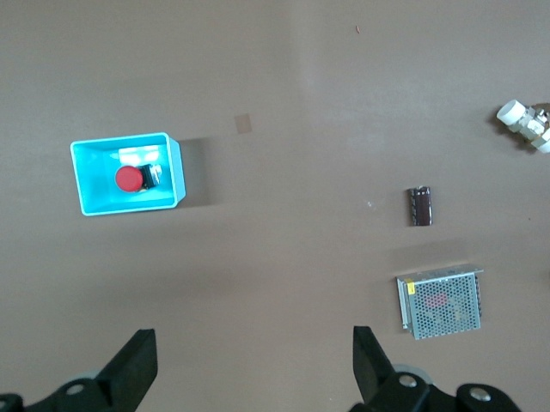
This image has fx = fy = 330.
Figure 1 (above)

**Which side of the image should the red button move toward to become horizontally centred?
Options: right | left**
right

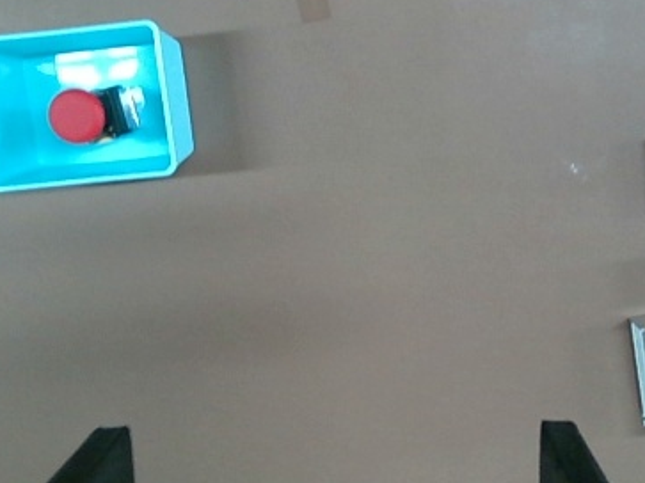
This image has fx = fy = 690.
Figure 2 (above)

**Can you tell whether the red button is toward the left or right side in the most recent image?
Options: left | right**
left

